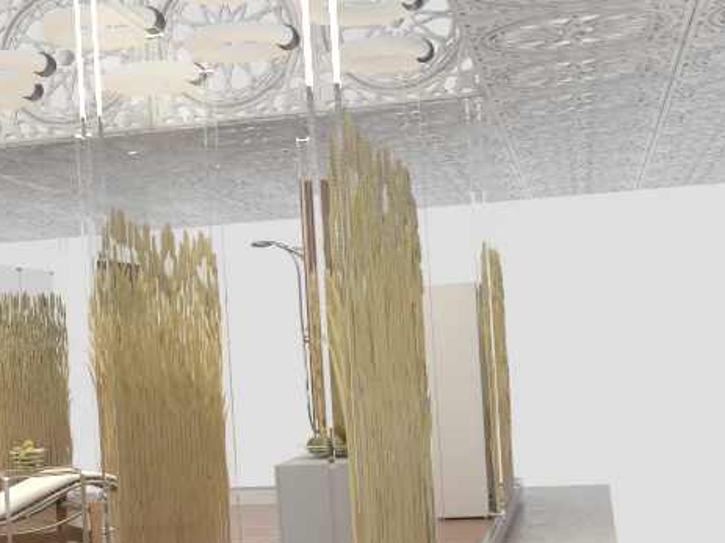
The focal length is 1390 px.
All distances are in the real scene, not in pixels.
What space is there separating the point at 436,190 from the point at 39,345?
5.69 metres

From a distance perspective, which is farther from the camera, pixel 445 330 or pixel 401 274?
pixel 445 330

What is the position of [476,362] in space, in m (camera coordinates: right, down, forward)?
(0.70, 0.57, 8.68)

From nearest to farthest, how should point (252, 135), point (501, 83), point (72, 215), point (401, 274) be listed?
point (401, 274), point (501, 83), point (252, 135), point (72, 215)

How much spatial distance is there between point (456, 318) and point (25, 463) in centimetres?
288

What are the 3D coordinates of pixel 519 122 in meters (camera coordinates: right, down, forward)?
(1.21, -1.15, 11.07)

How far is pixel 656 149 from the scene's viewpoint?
1325 cm

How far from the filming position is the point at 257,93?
33.3 feet

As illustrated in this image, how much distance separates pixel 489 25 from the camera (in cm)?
764

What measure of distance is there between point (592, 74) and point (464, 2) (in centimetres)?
238

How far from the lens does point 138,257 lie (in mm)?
5795

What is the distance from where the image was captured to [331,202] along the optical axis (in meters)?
3.53

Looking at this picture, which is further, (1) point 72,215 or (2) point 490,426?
(1) point 72,215

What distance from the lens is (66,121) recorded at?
1036 cm

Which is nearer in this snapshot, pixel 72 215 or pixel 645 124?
pixel 645 124

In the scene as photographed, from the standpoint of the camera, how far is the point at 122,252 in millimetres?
5600

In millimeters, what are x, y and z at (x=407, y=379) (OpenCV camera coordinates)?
(143, 344, 4429)

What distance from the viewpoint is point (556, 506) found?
10.5 meters

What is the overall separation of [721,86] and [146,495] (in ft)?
19.8

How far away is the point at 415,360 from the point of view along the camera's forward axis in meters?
4.66

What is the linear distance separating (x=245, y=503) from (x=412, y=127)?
19.1ft

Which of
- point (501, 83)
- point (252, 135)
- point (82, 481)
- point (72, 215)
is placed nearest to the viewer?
point (82, 481)

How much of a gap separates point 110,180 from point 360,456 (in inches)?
95.6
